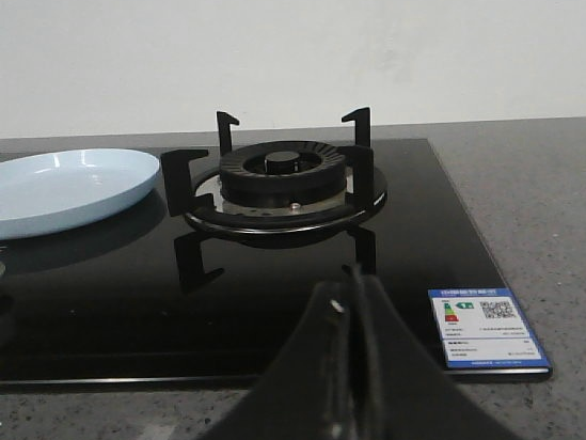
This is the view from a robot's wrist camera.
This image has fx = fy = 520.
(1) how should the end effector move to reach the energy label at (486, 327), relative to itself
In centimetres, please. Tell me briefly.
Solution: 7.0cm right, 9.3cm down and 12.4cm forward to reach the energy label at (486, 327).
